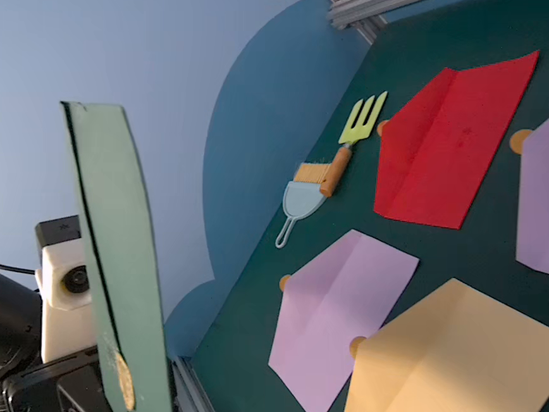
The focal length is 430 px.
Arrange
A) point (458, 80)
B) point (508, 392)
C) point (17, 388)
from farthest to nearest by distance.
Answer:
point (458, 80), point (508, 392), point (17, 388)

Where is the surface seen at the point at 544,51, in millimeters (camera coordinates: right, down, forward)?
(304, -161, 546)

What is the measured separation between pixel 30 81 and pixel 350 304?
568 mm

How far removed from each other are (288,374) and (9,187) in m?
0.513

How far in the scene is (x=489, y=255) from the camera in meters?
0.460

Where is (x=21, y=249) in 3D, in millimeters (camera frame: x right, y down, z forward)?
(-420, 66, 655)

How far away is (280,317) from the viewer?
0.633 metres

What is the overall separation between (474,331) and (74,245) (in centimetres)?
37.3

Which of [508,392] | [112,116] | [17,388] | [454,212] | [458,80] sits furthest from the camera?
[458,80]

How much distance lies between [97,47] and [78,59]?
0.113 feet

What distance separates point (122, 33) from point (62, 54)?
99mm

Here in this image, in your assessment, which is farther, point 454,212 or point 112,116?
point 454,212

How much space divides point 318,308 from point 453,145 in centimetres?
25.7

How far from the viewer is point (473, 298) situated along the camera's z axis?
446 mm

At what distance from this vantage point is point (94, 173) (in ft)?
0.417

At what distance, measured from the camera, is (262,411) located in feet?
1.905

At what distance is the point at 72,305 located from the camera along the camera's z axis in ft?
0.758

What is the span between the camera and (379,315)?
1.680ft

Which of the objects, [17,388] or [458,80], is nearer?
[17,388]

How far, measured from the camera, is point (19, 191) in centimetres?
65.1

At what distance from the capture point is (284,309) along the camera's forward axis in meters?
0.633

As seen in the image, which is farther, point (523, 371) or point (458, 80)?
point (458, 80)

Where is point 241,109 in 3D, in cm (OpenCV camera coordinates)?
(-6.6, -16.2, 79.9)
